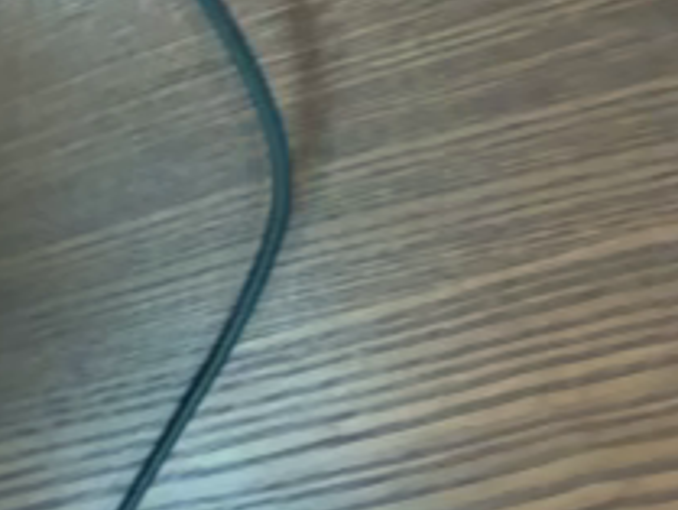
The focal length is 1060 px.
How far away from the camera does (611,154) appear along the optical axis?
0.202 meters

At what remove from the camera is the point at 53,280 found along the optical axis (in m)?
0.235

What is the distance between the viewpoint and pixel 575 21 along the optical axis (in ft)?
0.628

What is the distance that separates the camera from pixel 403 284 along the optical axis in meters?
0.221

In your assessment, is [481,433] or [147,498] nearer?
[481,433]

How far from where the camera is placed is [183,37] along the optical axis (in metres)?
0.204

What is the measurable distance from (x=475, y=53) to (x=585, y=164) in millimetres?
30

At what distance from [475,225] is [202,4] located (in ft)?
0.226

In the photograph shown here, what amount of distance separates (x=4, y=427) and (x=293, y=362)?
7.9 cm

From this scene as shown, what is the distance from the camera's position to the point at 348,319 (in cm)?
22.8

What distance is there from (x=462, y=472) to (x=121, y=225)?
0.093 m

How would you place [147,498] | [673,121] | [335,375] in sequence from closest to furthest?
[673,121] < [335,375] < [147,498]

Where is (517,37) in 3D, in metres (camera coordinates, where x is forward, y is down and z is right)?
(0.194, -0.040, 0.032)

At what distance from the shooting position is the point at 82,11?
20.5 centimetres

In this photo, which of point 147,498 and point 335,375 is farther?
point 147,498

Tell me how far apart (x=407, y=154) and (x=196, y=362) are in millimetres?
71

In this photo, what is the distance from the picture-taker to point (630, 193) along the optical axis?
0.672ft

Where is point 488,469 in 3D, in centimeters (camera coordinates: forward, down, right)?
(23.9, 4.6, 3.2)

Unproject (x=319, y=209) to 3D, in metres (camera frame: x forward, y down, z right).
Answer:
(0.217, -0.010, -0.005)

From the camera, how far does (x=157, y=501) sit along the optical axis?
0.260 meters

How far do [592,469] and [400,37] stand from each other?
0.102 meters

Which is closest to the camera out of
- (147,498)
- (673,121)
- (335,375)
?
(673,121)

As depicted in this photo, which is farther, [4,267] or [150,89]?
[4,267]
